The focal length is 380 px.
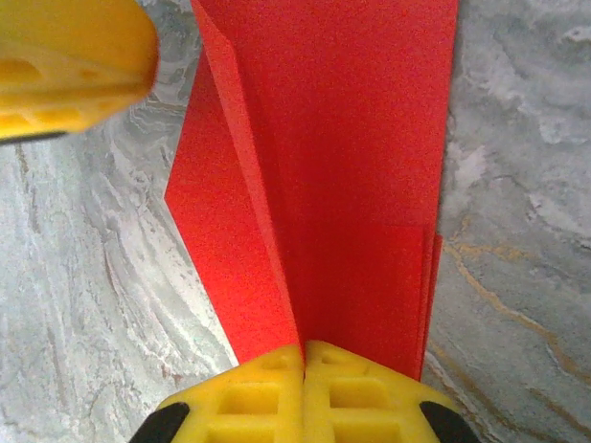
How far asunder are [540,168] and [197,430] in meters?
0.081

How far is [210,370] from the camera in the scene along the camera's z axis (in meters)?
0.121

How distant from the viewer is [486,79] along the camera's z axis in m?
0.086

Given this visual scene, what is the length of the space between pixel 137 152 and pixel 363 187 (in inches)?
4.60

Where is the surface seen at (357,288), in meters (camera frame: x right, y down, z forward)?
(0.015, 0.017, 0.093)

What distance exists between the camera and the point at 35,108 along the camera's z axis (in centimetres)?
9.5

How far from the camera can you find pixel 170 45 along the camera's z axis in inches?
6.64

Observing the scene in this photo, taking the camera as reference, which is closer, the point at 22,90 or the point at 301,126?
the point at 22,90

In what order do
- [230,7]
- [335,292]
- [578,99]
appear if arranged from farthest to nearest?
1. [230,7]
2. [335,292]
3. [578,99]

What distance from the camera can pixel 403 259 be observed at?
3.45 inches

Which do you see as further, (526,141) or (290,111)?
(290,111)

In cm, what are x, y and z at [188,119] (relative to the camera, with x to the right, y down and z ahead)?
(-4.3, -4.1, 14.9)

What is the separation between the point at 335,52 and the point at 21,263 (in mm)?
223

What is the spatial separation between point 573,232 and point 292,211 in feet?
0.217

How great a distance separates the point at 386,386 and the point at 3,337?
0.808 feet

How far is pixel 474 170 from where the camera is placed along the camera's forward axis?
84mm

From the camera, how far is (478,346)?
0.078 metres

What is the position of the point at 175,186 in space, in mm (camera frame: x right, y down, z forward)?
(-47, -14, 147)

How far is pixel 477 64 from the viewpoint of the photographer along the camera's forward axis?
8.8cm

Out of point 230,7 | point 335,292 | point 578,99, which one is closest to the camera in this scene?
point 578,99

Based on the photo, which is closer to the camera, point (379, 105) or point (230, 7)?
point (379, 105)

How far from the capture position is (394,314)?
8.7 cm

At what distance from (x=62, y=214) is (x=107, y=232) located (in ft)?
0.166
